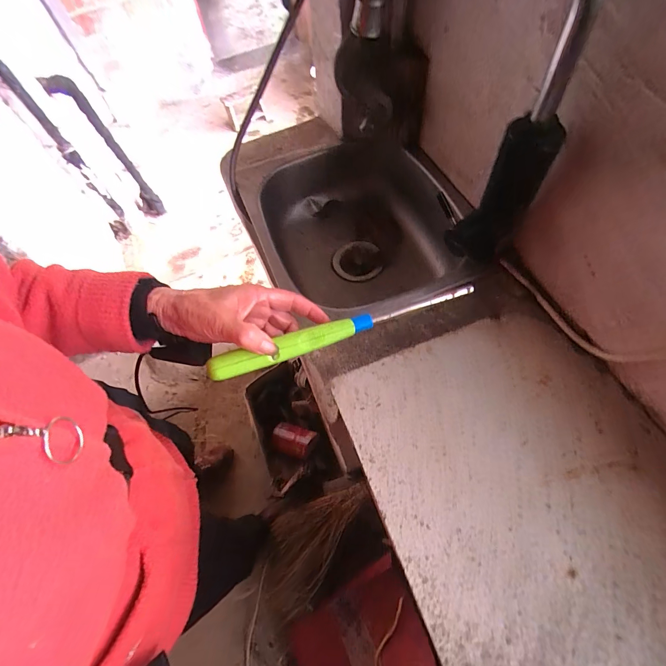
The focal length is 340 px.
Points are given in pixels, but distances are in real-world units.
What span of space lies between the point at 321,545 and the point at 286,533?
4.21 inches

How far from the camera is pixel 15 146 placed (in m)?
1.27

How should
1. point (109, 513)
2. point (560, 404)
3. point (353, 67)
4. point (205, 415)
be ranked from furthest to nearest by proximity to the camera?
point (205, 415) > point (353, 67) > point (560, 404) > point (109, 513)

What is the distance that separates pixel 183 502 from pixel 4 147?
1631 mm

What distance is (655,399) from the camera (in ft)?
1.31

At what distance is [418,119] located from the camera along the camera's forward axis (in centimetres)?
64.7

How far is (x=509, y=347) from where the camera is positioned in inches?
18.26

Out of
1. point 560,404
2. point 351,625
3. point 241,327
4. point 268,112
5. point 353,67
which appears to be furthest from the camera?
point 268,112

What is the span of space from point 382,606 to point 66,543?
2.850 ft

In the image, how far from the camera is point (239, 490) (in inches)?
43.39

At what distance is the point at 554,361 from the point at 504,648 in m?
0.32

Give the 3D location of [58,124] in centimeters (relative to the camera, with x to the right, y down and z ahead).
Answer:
(-109.6, -83.2, 135.4)

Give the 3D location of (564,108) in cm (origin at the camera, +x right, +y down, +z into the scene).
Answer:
(23.6, -22.9, 34.5)

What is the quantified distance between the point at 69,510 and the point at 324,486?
0.90 metres

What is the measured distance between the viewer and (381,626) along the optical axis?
787mm

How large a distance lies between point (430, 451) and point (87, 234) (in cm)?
189.1

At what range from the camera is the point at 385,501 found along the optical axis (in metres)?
0.38

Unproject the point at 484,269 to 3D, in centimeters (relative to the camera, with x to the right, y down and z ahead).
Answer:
(22.7, -9.5, 50.7)

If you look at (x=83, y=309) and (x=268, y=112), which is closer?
(x=83, y=309)

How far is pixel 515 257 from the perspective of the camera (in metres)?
0.48

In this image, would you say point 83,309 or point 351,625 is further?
point 351,625

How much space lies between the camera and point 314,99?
213.7 centimetres

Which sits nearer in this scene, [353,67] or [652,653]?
[652,653]
